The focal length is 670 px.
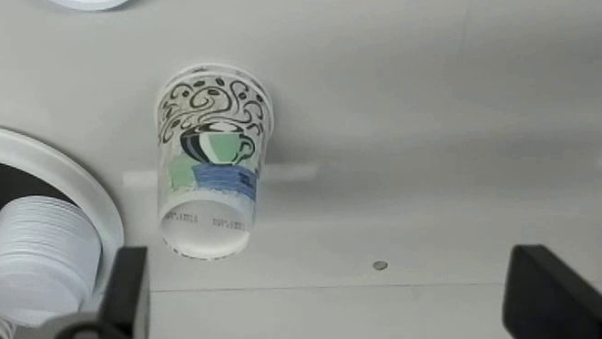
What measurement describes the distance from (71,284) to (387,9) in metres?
0.310

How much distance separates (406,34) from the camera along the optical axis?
474 mm

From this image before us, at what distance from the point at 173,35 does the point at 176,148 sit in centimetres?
9.1

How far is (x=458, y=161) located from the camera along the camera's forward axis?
56.0 cm

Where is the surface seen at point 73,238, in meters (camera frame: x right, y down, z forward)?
(-0.183, 0.055, 0.516)

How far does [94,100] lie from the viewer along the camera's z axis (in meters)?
0.496

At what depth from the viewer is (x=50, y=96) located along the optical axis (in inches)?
19.33

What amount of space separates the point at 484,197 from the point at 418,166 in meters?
0.071

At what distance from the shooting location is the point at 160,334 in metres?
0.646

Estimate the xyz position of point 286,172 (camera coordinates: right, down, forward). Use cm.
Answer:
(-1.3, 0.3, 55.9)

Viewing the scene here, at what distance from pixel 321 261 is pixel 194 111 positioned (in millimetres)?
253

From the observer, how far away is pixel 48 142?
1.709 feet

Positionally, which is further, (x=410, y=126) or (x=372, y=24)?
(x=410, y=126)

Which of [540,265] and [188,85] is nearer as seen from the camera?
[540,265]

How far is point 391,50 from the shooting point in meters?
0.483

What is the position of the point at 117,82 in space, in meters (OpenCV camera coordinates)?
(-0.137, -0.065, 0.486)

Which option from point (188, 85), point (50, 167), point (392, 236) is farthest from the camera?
point (392, 236)

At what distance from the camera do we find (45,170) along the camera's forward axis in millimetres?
497

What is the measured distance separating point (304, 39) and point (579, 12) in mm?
180

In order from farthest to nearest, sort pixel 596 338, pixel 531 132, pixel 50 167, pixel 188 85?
pixel 531 132 > pixel 50 167 > pixel 188 85 > pixel 596 338

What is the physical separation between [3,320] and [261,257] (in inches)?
9.45

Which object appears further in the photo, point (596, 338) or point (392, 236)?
point (392, 236)

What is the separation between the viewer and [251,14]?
457 millimetres
